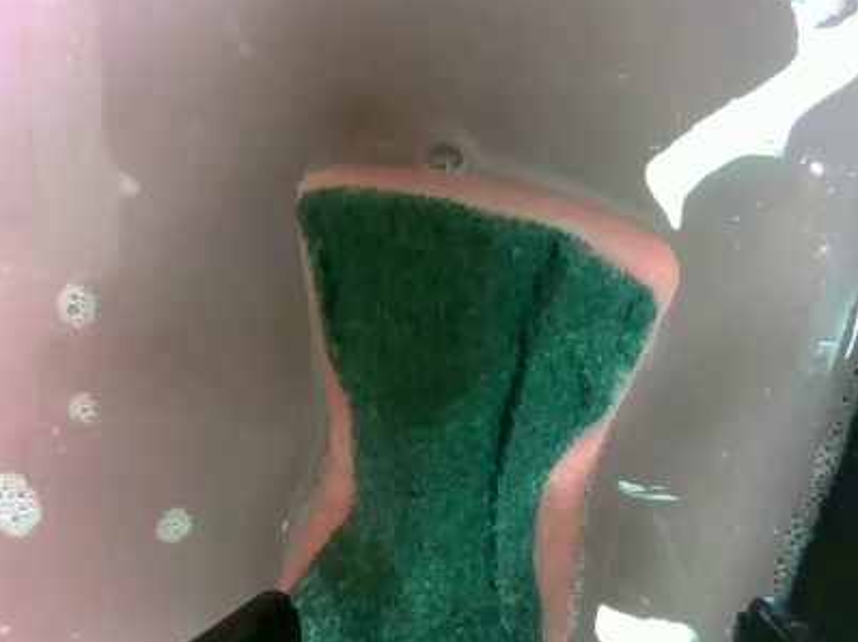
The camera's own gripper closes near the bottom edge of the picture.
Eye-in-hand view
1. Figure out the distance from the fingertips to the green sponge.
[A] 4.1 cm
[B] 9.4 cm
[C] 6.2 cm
[A] 4.1 cm
